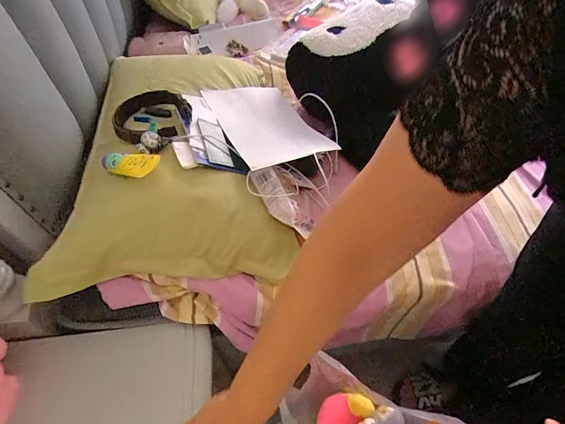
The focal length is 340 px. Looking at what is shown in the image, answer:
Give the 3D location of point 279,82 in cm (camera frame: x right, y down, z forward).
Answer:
(-1.0, -39.1, 101.9)

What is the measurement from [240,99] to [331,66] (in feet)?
0.741

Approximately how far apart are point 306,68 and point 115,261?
1.907ft

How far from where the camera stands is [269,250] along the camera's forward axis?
0.616m

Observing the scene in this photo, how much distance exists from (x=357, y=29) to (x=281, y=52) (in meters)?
0.394

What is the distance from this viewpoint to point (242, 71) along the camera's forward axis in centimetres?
100.2

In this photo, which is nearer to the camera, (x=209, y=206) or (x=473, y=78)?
(x=473, y=78)

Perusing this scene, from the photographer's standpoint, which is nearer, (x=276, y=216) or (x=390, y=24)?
(x=276, y=216)

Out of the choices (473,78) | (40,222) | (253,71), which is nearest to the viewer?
(473,78)

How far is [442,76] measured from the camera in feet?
0.705

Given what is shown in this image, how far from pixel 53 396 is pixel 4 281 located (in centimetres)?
22.7

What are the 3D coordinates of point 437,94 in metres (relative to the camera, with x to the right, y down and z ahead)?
(0.100, -0.075, 0.217)

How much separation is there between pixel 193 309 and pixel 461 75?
547mm

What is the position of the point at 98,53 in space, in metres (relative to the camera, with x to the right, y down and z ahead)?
(-0.444, -0.382, 0.812)

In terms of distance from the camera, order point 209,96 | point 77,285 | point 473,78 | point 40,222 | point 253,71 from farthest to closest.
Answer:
1. point 253,71
2. point 209,96
3. point 40,222
4. point 77,285
5. point 473,78

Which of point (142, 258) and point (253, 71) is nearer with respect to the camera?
point (142, 258)

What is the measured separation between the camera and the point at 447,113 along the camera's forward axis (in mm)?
213

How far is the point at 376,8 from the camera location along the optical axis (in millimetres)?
832

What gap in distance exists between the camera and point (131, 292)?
0.576 meters

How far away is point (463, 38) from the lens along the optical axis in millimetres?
200

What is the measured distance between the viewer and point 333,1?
140.2cm

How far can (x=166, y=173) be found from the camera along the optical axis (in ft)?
1.861

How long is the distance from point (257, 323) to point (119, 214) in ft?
0.997
